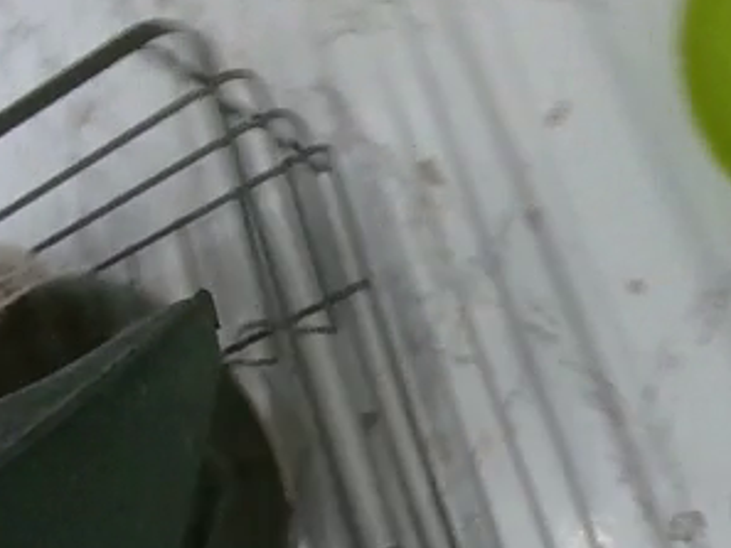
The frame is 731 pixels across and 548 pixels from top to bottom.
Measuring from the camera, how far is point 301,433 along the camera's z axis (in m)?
0.404

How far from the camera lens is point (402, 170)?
15.44 inches

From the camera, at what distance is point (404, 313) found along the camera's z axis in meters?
0.385

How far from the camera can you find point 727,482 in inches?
12.37

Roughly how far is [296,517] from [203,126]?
179 millimetres

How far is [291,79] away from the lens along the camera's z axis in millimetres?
427

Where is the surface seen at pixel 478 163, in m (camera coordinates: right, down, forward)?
(0.045, -0.044, 0.374)

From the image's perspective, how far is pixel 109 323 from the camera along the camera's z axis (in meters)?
0.330

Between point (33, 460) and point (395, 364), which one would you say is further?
point (395, 364)

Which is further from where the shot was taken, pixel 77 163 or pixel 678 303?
pixel 77 163

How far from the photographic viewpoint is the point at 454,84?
0.383m

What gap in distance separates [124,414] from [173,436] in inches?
0.71

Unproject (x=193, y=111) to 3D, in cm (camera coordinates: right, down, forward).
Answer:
(-7.9, -7.6, 45.5)

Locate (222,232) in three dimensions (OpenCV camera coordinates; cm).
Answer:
(-6.2, -1.9, 43.8)

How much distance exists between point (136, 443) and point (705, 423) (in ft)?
0.806

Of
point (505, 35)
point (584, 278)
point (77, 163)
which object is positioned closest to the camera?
point (584, 278)

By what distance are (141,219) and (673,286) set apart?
0.827 ft

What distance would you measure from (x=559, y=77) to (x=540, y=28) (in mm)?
23

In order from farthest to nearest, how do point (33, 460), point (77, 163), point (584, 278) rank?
point (77, 163) → point (584, 278) → point (33, 460)

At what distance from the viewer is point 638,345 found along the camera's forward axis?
0.334 meters

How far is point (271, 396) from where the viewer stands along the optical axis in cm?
41.3

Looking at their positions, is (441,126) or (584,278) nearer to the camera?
(584,278)
